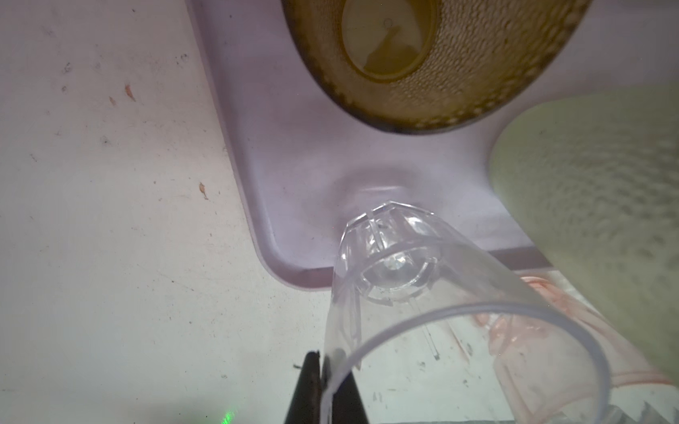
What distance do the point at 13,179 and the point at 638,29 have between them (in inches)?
14.21

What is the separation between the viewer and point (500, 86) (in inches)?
3.04

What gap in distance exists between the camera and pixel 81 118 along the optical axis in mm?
151

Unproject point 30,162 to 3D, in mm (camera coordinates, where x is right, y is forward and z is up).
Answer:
(-200, 161, 30)

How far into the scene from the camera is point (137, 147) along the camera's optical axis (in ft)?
0.52

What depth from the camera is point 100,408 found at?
0.842 feet

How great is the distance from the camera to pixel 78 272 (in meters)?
0.19

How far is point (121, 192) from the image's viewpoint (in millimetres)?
168

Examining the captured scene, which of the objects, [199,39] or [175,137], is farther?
[175,137]

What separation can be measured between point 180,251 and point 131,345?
0.372 ft

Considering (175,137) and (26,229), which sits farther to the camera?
(26,229)

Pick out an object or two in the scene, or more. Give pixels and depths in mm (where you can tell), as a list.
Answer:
- pale green glass (611, 213)
- clear faceted glass (390, 264)
- lavender tray (269, 180): 162 mm
- olive-brown glass (436, 50)

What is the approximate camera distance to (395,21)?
133mm

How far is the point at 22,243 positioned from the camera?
0.605 feet

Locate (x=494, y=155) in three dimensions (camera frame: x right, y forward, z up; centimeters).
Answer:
(8.4, 15.4, 2.9)

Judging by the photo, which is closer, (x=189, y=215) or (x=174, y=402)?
(x=189, y=215)

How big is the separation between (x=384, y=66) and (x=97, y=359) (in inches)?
12.82

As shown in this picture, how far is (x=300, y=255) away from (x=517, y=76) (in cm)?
14.3
